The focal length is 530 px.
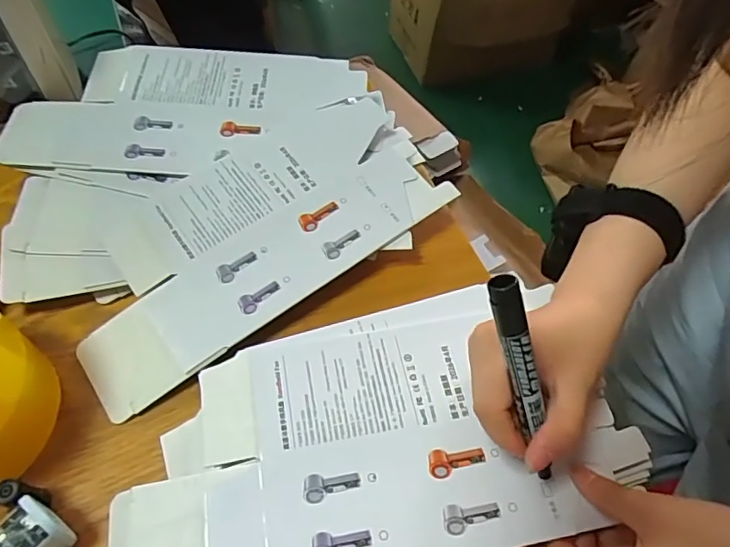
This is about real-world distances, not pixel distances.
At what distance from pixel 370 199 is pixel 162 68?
0.731 ft

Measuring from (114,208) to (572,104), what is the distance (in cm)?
146.5

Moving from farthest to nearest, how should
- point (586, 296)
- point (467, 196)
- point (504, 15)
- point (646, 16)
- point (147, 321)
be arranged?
point (646, 16), point (504, 15), point (467, 196), point (147, 321), point (586, 296)

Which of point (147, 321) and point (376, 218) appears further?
point (376, 218)

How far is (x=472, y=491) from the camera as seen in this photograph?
0.29 meters

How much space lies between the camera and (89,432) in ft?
1.08

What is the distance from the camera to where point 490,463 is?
301 mm

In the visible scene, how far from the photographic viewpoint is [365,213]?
40.1 centimetres

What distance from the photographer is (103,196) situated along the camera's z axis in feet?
1.33

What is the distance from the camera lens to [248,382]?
325 millimetres

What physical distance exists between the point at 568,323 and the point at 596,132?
4.763 ft

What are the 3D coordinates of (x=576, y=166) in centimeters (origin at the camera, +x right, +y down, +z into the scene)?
(57.5, -29.2, 143.8)

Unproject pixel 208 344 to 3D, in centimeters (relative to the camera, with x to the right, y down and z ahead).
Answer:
(-10.5, 4.8, 35.4)

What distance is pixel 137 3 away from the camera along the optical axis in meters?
1.33

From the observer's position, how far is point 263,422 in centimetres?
30.9

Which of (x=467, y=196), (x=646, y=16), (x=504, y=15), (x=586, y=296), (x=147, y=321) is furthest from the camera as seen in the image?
(x=646, y=16)

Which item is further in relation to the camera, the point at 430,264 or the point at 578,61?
the point at 578,61

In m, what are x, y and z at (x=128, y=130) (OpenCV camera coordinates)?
(-0.193, -0.117, 0.429)

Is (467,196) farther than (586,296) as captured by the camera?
Yes

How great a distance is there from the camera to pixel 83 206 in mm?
399

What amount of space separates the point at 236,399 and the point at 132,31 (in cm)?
118.8

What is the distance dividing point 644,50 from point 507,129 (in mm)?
438

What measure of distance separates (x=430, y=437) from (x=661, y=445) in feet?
1.23
